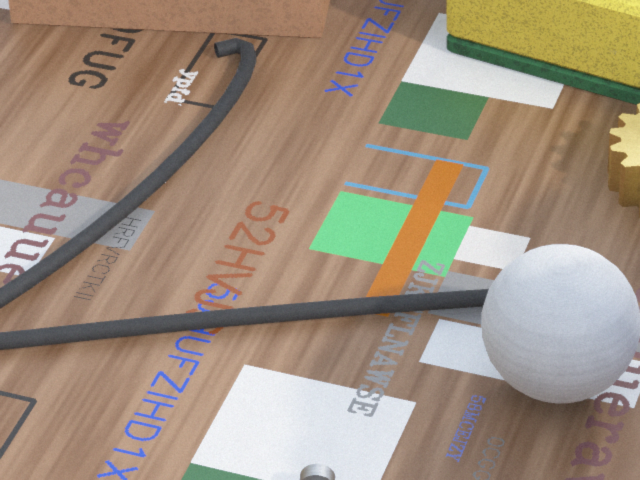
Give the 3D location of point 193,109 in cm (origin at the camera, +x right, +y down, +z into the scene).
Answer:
(-4.0, -4.2, 76.0)

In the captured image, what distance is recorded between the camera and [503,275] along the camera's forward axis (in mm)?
638

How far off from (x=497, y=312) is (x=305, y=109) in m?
0.148

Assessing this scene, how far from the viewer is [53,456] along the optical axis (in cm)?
64.1

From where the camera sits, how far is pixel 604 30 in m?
0.742

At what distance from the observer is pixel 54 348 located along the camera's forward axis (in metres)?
0.675

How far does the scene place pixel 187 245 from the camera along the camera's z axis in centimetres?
70.8

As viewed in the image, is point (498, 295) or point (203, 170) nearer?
point (498, 295)

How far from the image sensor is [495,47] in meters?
0.769

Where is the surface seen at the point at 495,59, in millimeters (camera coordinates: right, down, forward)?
(57, -58, 771)

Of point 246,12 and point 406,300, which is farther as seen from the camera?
point 246,12

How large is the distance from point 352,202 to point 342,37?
0.286 ft

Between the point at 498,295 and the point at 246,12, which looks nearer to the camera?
the point at 498,295

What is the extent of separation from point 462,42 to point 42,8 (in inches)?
5.53

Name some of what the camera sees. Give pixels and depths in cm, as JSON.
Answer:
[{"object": "ball", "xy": [561, 323], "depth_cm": 62.3}]

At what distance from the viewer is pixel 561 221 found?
71.1 centimetres

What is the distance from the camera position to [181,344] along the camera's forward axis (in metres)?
0.674
